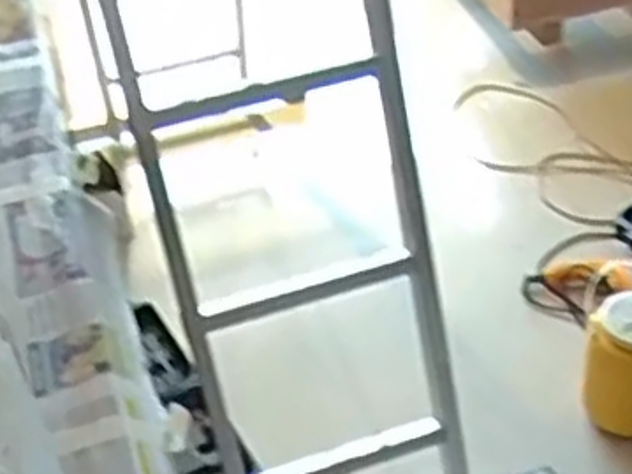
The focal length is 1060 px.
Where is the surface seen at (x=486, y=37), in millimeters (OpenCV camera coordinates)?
(434, -506, 2674)

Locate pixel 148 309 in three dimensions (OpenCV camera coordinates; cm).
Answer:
(-30.3, 13.1, 193.7)

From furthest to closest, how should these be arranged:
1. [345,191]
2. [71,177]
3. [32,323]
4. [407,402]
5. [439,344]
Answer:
1. [345,191]
2. [407,402]
3. [439,344]
4. [71,177]
5. [32,323]

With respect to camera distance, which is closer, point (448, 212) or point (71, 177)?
point (71, 177)

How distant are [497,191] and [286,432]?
660 millimetres

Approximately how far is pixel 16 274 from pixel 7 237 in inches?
2.13

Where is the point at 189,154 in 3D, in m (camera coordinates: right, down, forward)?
(-0.296, -0.193, 2.493)

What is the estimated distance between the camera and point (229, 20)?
2.275 metres

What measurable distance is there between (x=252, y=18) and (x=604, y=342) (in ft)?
3.497

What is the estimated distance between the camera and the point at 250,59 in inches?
91.00

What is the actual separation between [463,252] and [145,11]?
2.964 ft

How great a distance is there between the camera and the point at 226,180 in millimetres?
2540

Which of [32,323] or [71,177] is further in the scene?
[71,177]

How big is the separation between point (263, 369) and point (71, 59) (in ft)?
3.026

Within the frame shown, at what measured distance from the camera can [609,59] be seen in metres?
2.477

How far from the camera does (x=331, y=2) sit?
7.086ft

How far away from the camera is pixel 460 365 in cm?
154.7

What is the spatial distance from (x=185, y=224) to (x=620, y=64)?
1144mm

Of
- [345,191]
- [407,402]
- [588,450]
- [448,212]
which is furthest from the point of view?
[345,191]

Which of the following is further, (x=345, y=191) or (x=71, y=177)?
(x=345, y=191)

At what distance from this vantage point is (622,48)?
2.544m

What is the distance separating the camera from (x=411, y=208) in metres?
1.383

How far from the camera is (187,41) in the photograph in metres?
2.336
